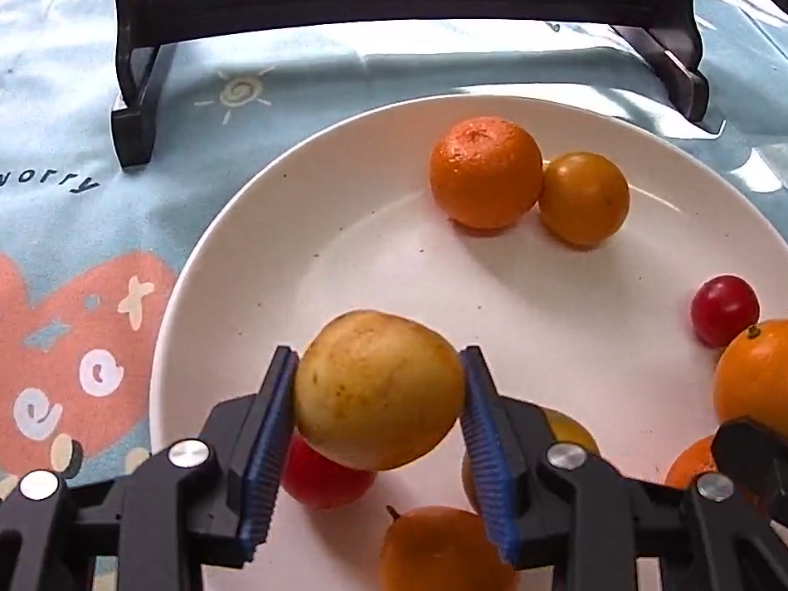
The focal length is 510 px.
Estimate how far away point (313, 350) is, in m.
0.108
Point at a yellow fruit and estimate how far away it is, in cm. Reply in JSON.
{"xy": [376, 393], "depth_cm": 9.7}
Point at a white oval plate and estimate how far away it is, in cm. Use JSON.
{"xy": [340, 224], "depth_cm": 20.1}
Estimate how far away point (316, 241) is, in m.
0.194
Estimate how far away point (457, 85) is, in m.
0.281
